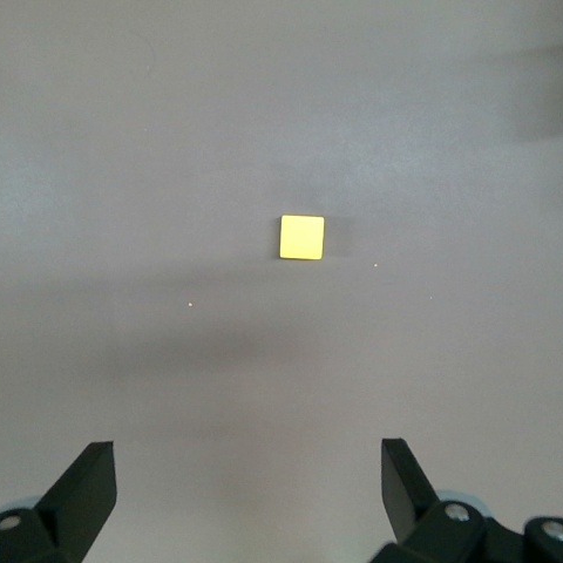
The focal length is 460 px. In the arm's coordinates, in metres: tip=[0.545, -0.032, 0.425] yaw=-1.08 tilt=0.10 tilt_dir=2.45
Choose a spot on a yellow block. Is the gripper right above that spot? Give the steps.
Yellow block: at (303, 231)
Spot straight below the gripper: (296, 279)
Gap right in the image ≈ 0.009 m
Gap up in the image ≈ 0.062 m
Image right, in the arm's axes = (cos(yaw), sin(yaw)) = (cos(-1.08), sin(-1.08)) = (0.471, -0.882)
Image up, in the arm's axes = (-sin(yaw), cos(yaw)) = (0.882, 0.471)
Move = gap right × image right + gap up × image up = 0.009 × (0.471, -0.882) + 0.062 × (0.882, 0.471) = (0.059, 0.021) m
Goal = tip + move = (0.545, -0.032) + (0.059, 0.021) = (0.604, -0.011) m
Distance to move = √(0.059² + 0.021²) = 0.063 m
Lined up (within 0.02 m)? 0.063 ≥ 0.02, so no
